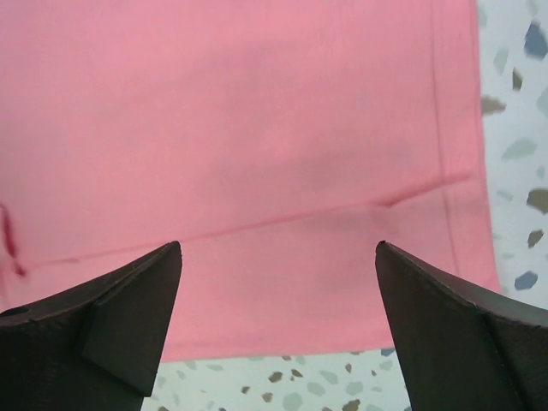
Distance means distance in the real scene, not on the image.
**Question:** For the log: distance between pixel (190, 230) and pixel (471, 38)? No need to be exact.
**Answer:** approximately 0.24m

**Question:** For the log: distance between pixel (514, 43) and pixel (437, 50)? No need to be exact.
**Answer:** approximately 0.04m

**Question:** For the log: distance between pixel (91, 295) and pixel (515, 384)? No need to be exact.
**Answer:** approximately 0.10m

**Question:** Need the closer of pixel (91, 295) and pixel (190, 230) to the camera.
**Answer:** pixel (91, 295)

